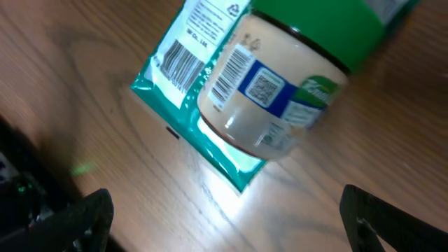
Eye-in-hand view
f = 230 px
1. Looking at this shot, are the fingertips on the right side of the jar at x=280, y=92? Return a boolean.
False
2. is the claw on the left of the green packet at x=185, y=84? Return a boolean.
False
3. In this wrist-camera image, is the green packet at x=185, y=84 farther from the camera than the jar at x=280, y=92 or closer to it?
farther
